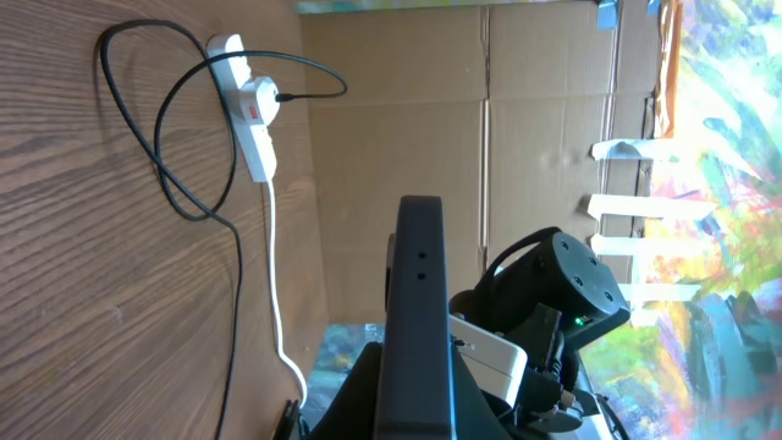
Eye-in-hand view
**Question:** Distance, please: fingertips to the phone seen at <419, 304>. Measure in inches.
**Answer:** The phone seen at <419, 304> is 0.8 in away.

